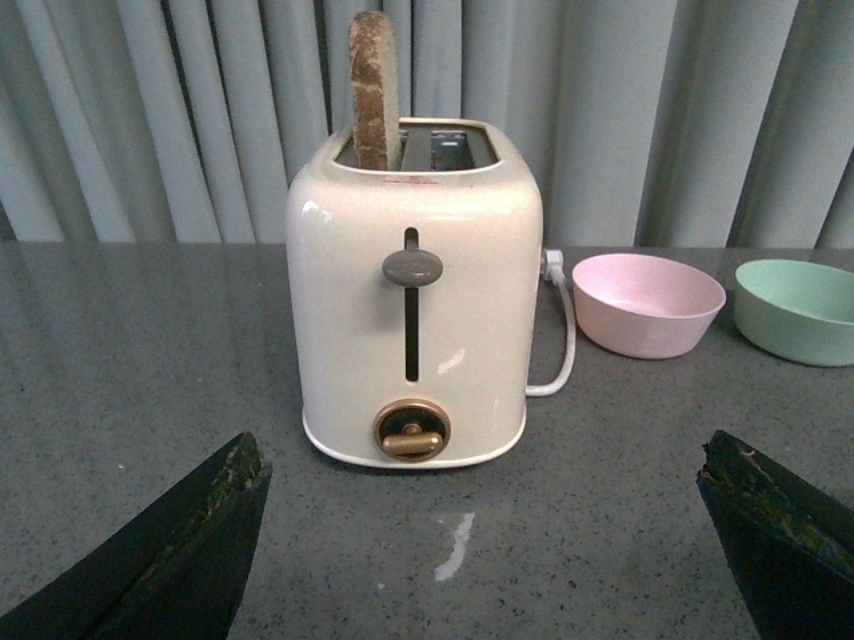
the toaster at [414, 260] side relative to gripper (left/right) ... left
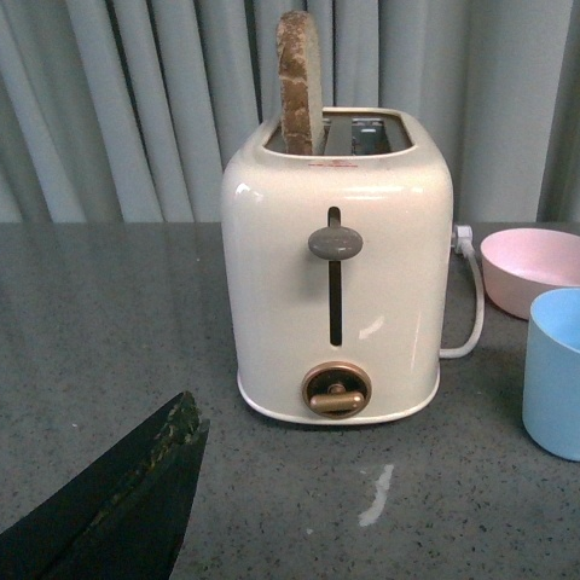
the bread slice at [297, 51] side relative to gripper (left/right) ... left
